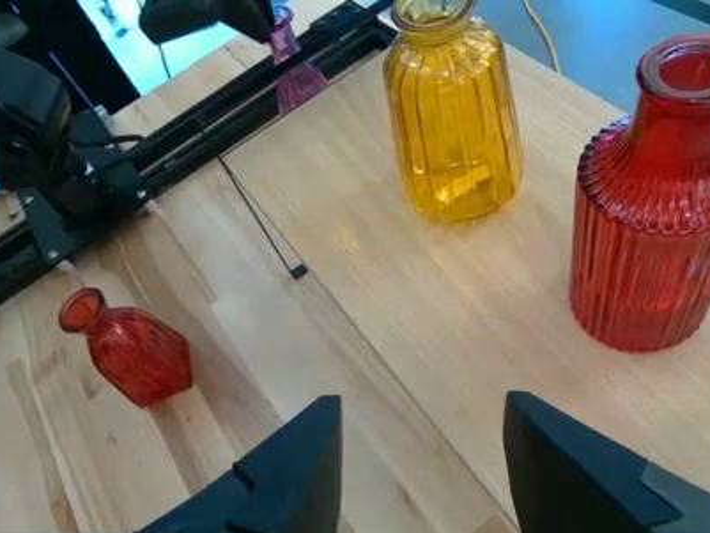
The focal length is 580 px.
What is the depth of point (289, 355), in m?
0.477
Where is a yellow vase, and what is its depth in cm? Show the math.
Pixel: (443, 64)
Edges: (391, 116), (510, 96)
Size in the image = √((510 - 391)² + (116 - 96)²) = 121 px
Physical size ≈ 5.5 cm
Depth = focal length · physical size / size in the image = 580 · 5.5 / 121 = 26.4 cm
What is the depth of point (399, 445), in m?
0.415
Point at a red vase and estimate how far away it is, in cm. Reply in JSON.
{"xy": [671, 176], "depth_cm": 18.3}
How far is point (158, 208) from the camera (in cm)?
61.2
